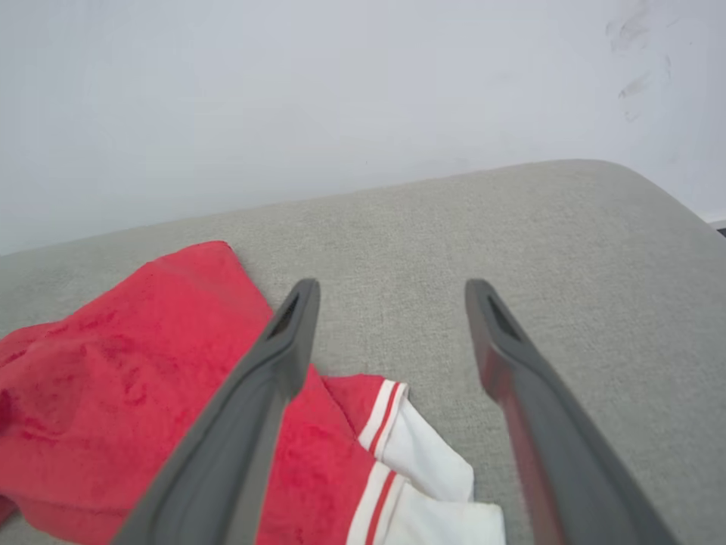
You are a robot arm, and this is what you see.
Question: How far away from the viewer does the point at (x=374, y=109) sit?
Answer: 22.3 inches

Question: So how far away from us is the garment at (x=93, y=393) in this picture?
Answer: 9.4 inches

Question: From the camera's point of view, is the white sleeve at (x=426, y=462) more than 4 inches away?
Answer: yes

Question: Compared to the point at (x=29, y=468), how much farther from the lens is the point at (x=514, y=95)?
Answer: 13.7 inches

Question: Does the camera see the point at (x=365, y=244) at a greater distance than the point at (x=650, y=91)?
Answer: no

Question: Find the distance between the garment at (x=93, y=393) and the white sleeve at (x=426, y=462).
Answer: 8.3 inches

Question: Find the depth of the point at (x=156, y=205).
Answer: 26.3 inches

